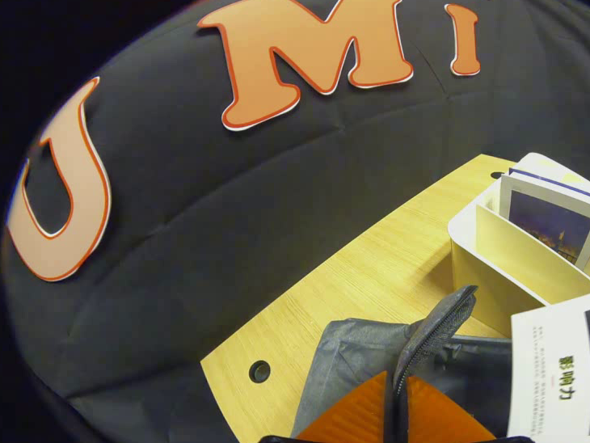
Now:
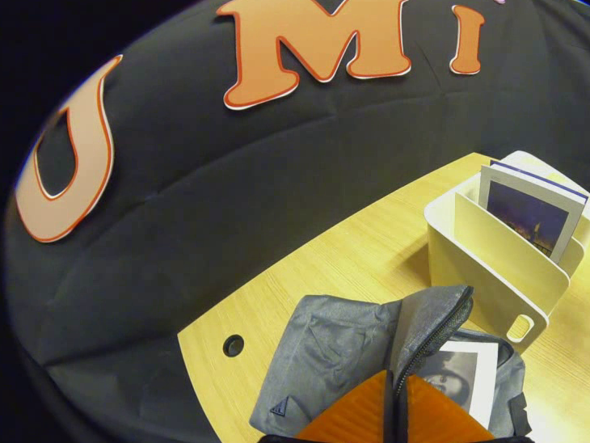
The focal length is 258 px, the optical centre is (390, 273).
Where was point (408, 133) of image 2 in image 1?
[416, 141]
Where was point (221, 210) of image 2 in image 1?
[232, 237]
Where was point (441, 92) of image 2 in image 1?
[445, 96]
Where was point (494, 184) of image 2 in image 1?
[515, 194]
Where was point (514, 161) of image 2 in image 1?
[530, 165]
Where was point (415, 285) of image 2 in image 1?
[437, 298]
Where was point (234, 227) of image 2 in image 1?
[249, 253]
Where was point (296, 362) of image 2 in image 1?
[330, 388]
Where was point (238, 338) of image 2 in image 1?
[264, 364]
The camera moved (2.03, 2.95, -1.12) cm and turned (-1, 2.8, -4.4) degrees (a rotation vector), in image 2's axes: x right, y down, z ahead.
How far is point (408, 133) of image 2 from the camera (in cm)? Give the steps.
Same point in image 1: (416, 141)
Lens distortion: too large to triangulate
Estimated depth ~ 57.6 cm
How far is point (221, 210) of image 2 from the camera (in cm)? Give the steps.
Same point in image 1: (232, 237)
Lens distortion: too large to triangulate
Estimated depth ~ 38.7 cm
